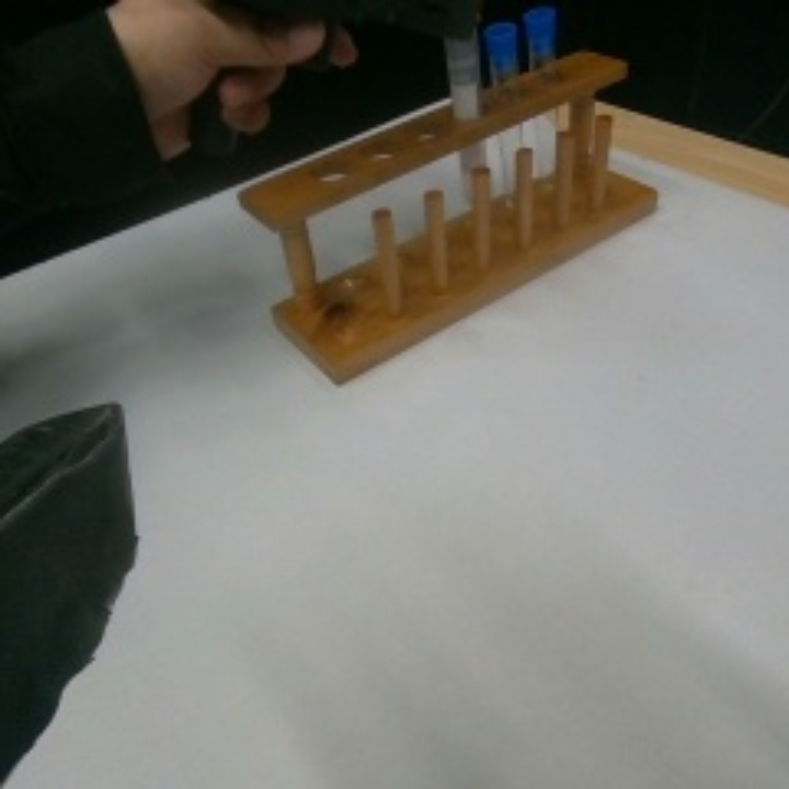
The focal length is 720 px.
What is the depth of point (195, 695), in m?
0.249
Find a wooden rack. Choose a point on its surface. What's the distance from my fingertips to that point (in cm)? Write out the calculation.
Where the fingertips would meet: pixel (453, 435), depth ~ 11.2 cm
Wooden rack: pixel (356, 317), depth ~ 37.7 cm
Forward = object depth - fingertip depth = 37.7 - 11.2 = 26.5 cm
Right of the fingertips ~ -3.0 cm
Down from the fingertips ~ -4.7 cm
Total distance = sqrt(forward**2 + right**2 + down**2) = sqrt(26.5**2 + (-3.0)**2 + (-4.7)**2) = 27.1 cm
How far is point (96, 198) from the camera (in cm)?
32.9
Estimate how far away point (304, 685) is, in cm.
24.7
